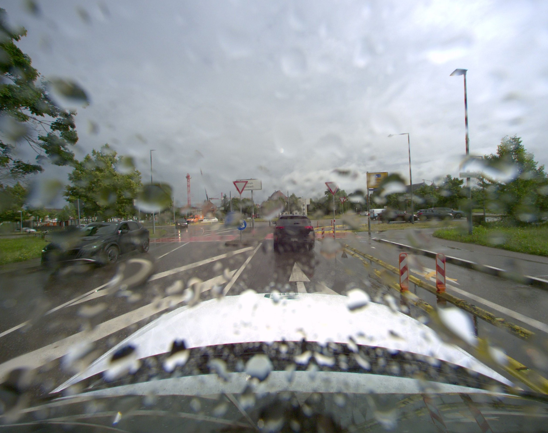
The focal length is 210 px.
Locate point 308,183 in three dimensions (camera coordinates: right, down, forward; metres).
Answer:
(1.90, -1.75, 11.33)

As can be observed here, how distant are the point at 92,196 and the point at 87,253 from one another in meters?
23.5

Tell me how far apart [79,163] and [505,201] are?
28.1 metres

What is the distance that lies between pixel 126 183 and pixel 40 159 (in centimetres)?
1243

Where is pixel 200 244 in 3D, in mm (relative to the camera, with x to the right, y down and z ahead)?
(-4264, 1616, 12299)

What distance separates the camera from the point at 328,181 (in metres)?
11.5

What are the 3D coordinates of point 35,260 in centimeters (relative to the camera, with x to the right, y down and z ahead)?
(-1056, 191, 960)

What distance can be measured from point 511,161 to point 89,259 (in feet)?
76.9

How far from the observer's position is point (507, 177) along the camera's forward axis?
13.0 meters

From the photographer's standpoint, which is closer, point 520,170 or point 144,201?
point 520,170

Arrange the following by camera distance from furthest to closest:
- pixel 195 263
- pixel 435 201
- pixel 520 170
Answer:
pixel 435 201
pixel 520 170
pixel 195 263

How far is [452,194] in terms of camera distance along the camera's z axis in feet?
168

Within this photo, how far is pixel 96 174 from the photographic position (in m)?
28.8

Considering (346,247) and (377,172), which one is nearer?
(346,247)

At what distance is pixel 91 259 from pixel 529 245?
14.5 meters

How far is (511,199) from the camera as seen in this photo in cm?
1247

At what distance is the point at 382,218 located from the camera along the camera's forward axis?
26598 millimetres

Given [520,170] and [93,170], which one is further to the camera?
[93,170]

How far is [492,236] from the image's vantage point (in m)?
8.11

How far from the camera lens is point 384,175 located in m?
14.8

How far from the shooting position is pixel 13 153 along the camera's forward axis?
43.9 ft

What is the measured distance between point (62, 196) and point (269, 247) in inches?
1374

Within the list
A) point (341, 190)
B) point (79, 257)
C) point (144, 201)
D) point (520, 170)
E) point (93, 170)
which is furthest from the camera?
point (93, 170)
